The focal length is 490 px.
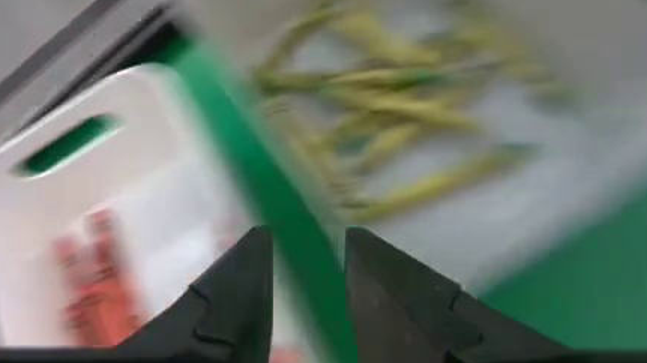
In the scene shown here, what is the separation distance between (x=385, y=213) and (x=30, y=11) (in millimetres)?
1797

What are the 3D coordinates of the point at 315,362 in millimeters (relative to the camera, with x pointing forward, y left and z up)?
(240, 4, -87)

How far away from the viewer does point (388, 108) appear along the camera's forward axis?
0.260 meters

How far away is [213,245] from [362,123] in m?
0.105

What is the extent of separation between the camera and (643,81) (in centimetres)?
24.3

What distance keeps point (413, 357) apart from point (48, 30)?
1809mm

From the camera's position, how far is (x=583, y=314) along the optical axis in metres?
0.225

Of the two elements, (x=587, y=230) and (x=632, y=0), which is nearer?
(x=632, y=0)

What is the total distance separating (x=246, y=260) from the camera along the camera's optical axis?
85mm

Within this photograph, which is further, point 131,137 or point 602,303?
point 131,137

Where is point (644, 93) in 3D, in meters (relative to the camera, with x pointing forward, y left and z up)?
(0.244, -0.149, 0.041)

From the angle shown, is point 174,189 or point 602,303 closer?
point 602,303

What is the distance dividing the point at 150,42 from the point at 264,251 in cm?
26.9

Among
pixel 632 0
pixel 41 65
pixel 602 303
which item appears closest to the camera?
pixel 632 0

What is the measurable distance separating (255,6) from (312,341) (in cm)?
18.0

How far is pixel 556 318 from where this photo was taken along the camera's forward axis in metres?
0.227

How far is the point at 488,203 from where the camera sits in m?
0.243

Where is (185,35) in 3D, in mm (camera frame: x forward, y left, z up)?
(315, 93, 98)

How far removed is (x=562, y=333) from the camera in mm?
225

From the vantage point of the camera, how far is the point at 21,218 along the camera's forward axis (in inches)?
9.86

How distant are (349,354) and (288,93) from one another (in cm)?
14.3

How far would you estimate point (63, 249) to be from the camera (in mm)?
277

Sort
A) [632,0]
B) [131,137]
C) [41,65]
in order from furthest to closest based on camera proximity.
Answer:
1. [41,65]
2. [131,137]
3. [632,0]
